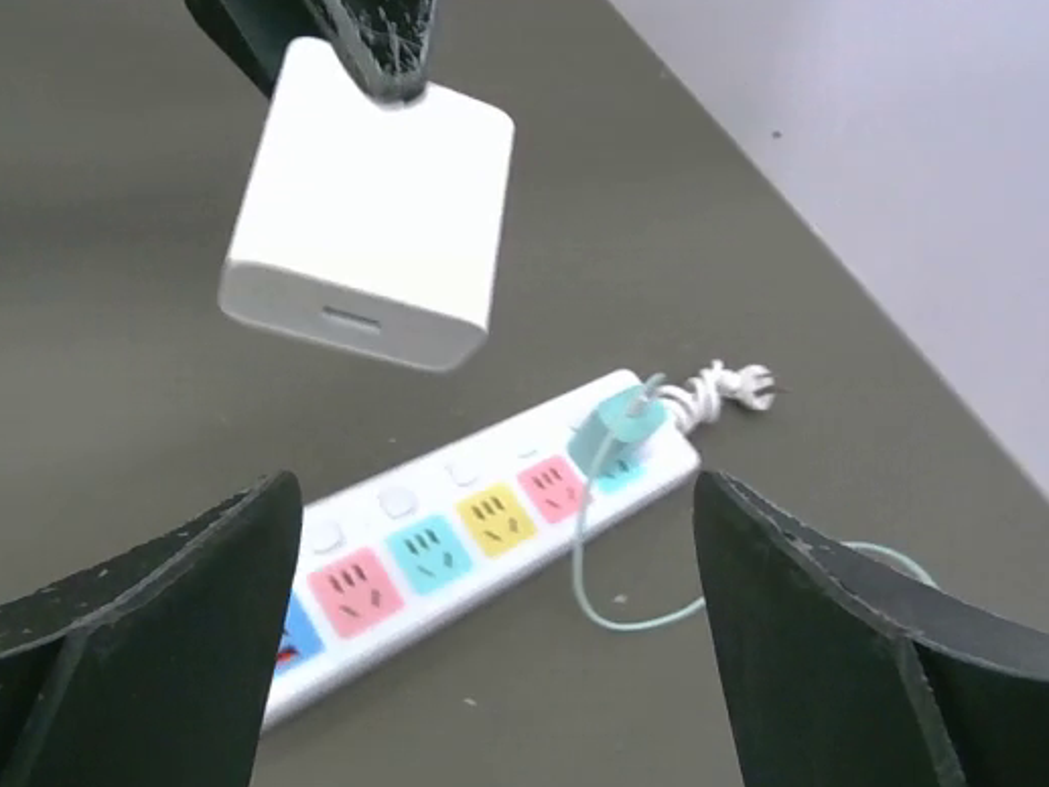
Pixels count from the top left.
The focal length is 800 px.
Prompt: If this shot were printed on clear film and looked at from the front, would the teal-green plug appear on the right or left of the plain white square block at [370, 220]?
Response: Right

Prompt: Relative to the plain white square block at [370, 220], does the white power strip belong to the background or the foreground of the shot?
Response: The background

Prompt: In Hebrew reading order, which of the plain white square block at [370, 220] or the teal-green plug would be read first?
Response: The teal-green plug

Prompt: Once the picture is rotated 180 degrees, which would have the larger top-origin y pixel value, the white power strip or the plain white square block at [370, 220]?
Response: The plain white square block

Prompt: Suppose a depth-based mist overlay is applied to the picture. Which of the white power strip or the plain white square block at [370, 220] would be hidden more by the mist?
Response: The white power strip

